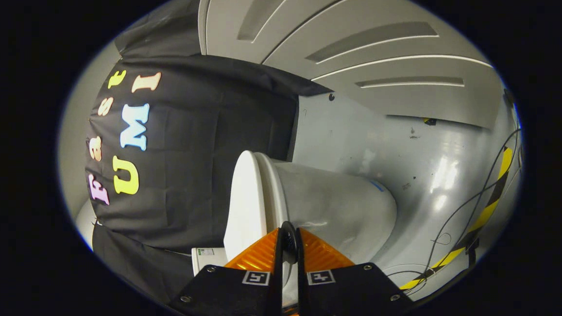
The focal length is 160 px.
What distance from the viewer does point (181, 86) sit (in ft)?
2.807

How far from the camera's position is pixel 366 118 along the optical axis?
0.510 meters

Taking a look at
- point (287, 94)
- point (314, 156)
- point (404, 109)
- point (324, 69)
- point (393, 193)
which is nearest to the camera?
point (324, 69)

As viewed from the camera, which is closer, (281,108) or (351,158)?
(351,158)

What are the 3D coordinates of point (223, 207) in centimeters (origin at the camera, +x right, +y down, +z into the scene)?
(-43.7, 41.3, 108.3)

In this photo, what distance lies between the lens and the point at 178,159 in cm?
93.1

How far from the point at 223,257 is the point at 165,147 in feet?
2.919

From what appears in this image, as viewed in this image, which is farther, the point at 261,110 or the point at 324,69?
the point at 261,110

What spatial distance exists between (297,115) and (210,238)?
132.0cm

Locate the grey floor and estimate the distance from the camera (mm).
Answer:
(429, 167), 297 mm

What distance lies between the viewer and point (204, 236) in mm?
1030

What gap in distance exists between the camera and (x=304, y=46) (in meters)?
0.171

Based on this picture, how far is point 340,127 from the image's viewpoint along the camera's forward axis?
0.629 m

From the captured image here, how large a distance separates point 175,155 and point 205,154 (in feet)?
0.740

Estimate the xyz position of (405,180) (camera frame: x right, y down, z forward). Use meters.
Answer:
(0.370, 0.075, 0.366)

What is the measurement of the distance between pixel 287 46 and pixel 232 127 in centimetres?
93.3

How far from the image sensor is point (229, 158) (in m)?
1.065

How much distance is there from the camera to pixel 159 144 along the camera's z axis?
86.6 cm
